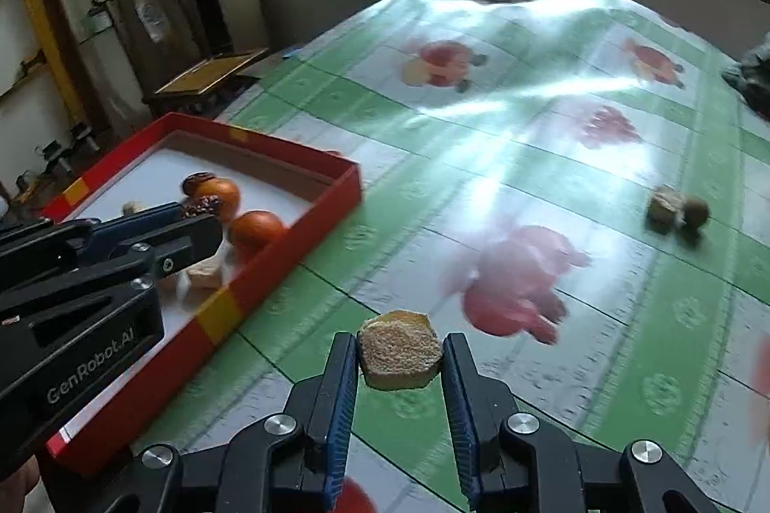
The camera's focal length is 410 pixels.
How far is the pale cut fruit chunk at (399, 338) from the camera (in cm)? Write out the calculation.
Real size ≈ 2.4 cm
Edges: (397, 310), (403, 389)
Size in pixels = √((403 − 397)² + (389 − 310)²) = 79 px
Distance from the camera = focal length × real size / size in pixels = 410 × 2.4 / 79 = 12.5 cm
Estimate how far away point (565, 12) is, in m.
0.449
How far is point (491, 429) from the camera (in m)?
0.077
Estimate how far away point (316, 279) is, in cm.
24.6
